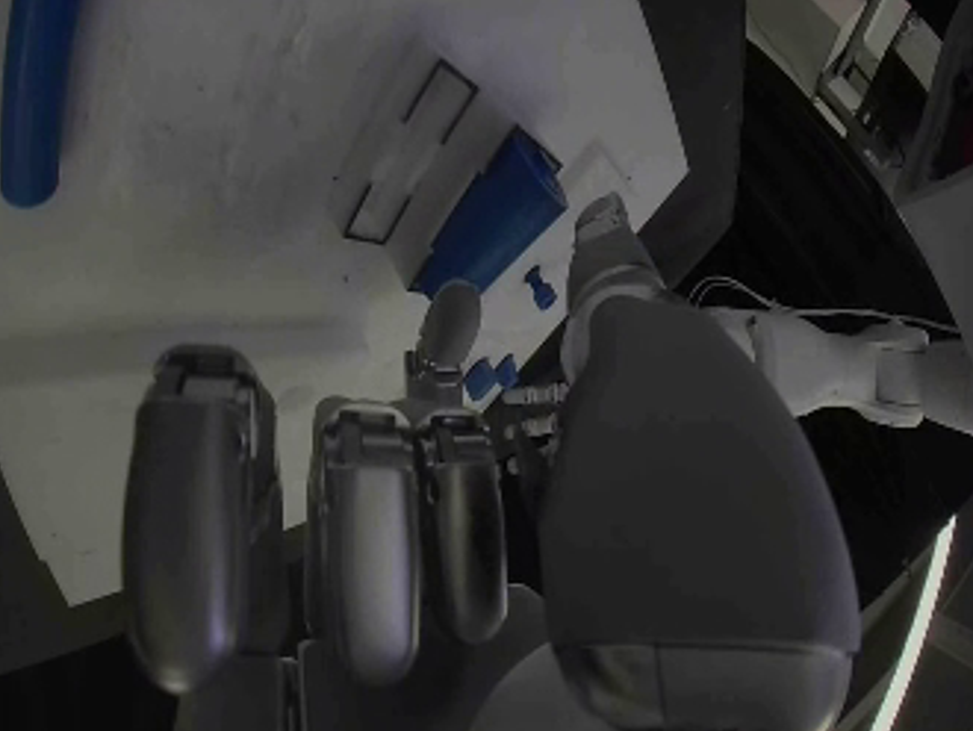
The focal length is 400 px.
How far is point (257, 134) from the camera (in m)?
0.092
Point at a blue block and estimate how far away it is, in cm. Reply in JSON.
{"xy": [496, 219], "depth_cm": 14.0}
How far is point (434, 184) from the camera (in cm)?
13.3
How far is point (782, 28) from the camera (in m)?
0.908
